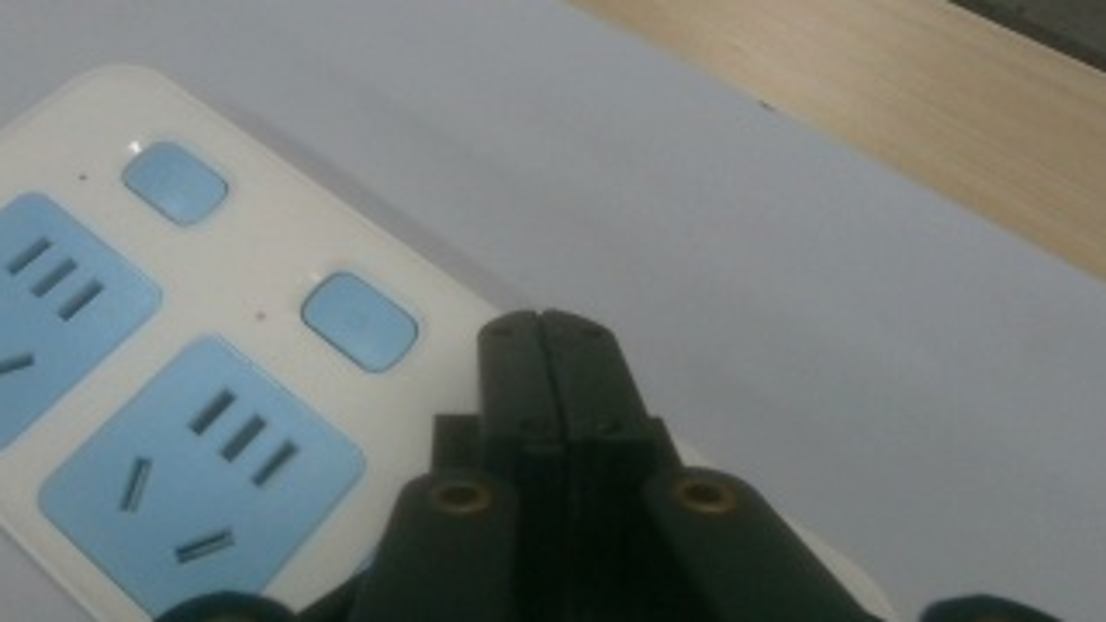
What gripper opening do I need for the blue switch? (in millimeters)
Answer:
12 millimetres
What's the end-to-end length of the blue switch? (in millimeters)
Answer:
18 millimetres
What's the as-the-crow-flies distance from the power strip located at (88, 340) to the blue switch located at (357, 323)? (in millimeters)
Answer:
41 millimetres
